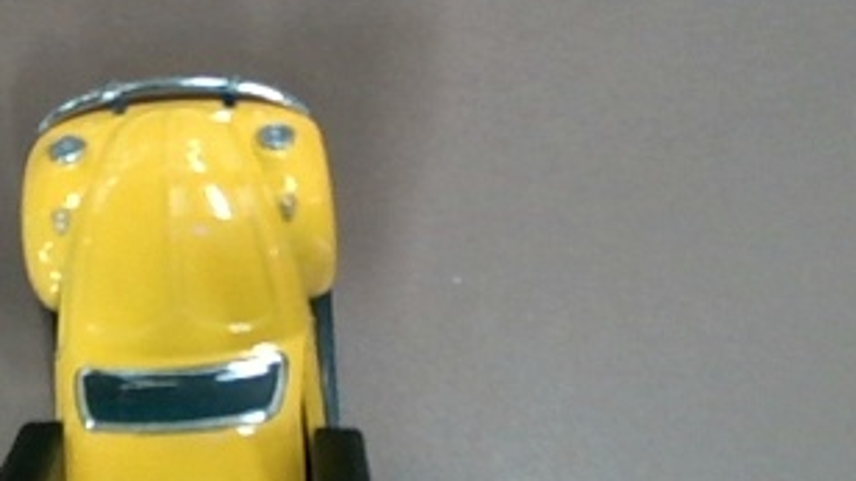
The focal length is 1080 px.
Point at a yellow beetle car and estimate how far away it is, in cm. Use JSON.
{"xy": [179, 212], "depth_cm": 14.4}
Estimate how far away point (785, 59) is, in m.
0.171
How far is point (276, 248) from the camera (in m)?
0.147
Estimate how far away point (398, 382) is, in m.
0.178
